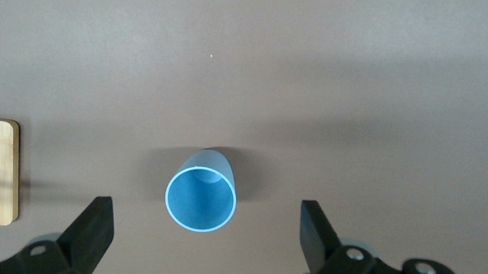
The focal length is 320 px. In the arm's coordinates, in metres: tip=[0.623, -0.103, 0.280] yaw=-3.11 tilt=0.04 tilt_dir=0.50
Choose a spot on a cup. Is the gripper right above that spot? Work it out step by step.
Cup: pixel (201, 199)
Going straight down, the gripper lands at: (226, 119)
Gap right in the picture ≈ -0.035 m
Gap up in the picture ≈ -0.102 m
Picture right, in the arm's axes = (cos(yaw), sin(yaw)) = (cos(-3.11), sin(-3.11)) = (-1.000, -0.032)
Picture up, in the arm's axes = (-sin(yaw), cos(yaw)) = (0.032, -1.000)
Move = gap right × picture right + gap up × picture up = -0.035 × (-1.000, -0.032) + (-0.102) × (0.032, -1.000) = (0.032, 0.103) m
New position = tip + move = (0.623, -0.103) + (0.032, 0.103) = (0.655, 0.000) m
Distance to move = √(0.032² + 0.103²) = 0.108 m
Lined up (within 0.02 m)? 0.108 ≥ 0.02, so no
